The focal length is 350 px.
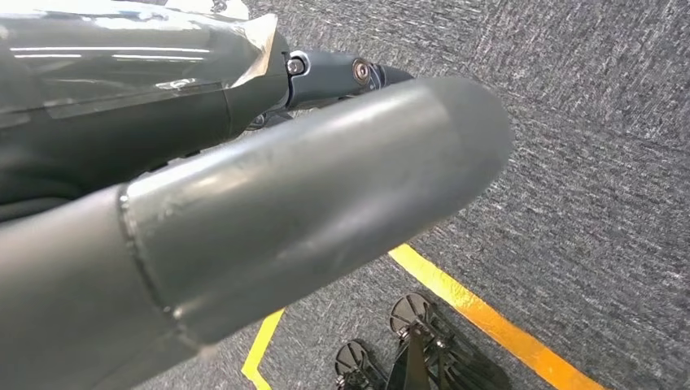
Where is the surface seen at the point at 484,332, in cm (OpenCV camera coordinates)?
(18.4, 17.8, 46.3)

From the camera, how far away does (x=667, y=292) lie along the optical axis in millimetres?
353

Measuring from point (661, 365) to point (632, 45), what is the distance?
0.33 m

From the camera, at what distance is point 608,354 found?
38.6cm

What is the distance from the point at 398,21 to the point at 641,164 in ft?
1.10

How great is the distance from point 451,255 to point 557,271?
0.12 meters

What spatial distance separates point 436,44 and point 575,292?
0.35 m

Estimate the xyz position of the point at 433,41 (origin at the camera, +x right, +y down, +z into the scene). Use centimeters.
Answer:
(11.6, -20.6, 46.1)

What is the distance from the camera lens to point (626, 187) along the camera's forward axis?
1.194 feet

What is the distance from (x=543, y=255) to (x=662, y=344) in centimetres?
13.5

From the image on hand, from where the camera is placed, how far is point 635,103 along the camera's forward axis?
1.159 ft

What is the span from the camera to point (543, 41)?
392 millimetres

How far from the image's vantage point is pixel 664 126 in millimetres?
343

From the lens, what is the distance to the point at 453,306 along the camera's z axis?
1.584 feet

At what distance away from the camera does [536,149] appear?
16.01 inches

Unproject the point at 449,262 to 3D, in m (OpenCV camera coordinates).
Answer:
(0.142, 0.088, 0.478)

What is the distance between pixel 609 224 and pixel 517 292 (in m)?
0.13

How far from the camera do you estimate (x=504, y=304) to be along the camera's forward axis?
44.4 centimetres
